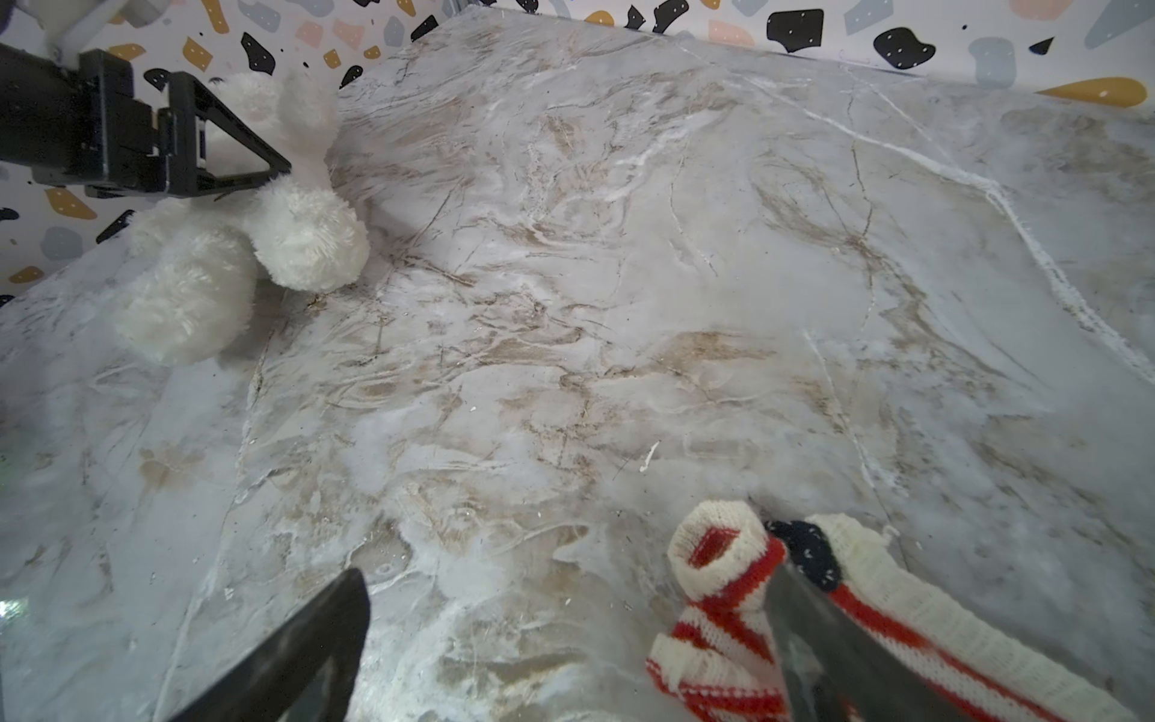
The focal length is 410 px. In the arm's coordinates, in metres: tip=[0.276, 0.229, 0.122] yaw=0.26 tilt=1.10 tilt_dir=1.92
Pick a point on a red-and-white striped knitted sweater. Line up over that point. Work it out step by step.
Red-and-white striped knitted sweater: at (720, 600)
Where the gripper would land: (608, 627)
Offset right in the image ≈ 0.046 m
Offset up in the image ≈ 0.005 m
Image right, in the arm's axes = (cos(yaw), sin(yaw)) = (cos(0.26), sin(0.26)) = (0.966, 0.257)
Image up, in the arm's axes = (-sin(yaw), cos(yaw)) = (-0.257, 0.966)
Move = offset right · image right + offset up · image up = 0.046 · (0.966, 0.257) + 0.005 · (-0.257, 0.966) = (0.043, 0.017) m
Target = tip + move = (0.276, 0.229) + (0.043, 0.017) = (0.319, 0.246) m
Length of the move = √(0.043² + 0.017²) = 0.046 m
Lined up to begin with (within 0.02 m)? 0.046 ≥ 0.02, so no
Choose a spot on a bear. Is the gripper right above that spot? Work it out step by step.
Bear: at (206, 281)
Where the gripper would land: (608, 627)
Offset right in the image ≈ -0.256 m
Offset up in the image ≈ 0.188 m
Image right, in the arm's axes = (cos(yaw), sin(yaw)) = (cos(0.26), sin(0.26)) = (0.966, 0.257)
Image up, in the arm's axes = (-sin(yaw), cos(yaw)) = (-0.257, 0.966)
Move = offset right · image right + offset up · image up = -0.256 · (0.966, 0.257) + 0.188 · (-0.257, 0.966) = (-0.296, 0.116) m
Target = tip + move = (0.276, 0.229) + (-0.296, 0.116) = (-0.020, 0.345) m
Length of the move = √((-0.296)² + 0.116²) = 0.318 m
Lined up (within 0.02 m)? 0.318 ≥ 0.02, so no
